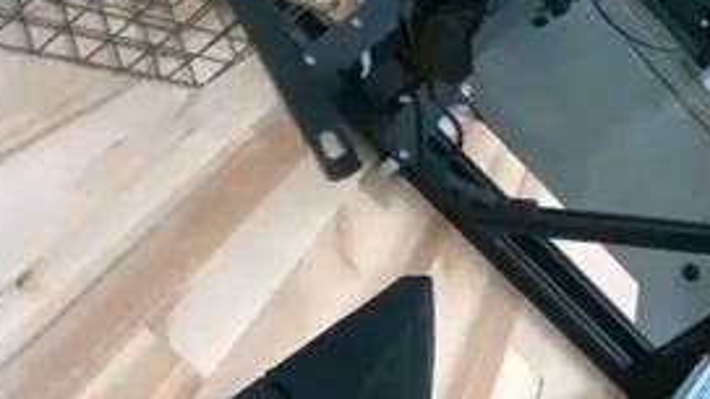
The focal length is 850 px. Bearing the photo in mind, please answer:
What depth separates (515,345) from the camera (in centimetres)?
69.5

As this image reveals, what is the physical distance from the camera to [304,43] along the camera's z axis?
2.353 feet

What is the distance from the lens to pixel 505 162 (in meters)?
0.841

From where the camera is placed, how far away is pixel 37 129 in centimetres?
51.3

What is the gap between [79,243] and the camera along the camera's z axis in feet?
1.593

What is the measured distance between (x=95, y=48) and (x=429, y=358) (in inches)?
20.72

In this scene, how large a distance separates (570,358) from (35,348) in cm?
46.0

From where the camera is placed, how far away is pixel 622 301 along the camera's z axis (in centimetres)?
82.7

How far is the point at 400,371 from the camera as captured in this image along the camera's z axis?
0.084m

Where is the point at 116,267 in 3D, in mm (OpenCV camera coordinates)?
(-126, 36, 491)

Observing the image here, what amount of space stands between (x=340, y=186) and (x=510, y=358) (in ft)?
0.636

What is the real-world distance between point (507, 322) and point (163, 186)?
1.024ft

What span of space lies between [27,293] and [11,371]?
1.74 inches

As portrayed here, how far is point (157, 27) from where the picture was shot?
0.633 metres

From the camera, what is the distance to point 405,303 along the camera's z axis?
94 mm

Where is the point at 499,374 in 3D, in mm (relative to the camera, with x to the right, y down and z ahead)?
(114, 136, 655)

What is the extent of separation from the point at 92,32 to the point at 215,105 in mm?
93

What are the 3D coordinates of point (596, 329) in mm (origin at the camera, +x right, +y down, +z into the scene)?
(223, 121, 758)
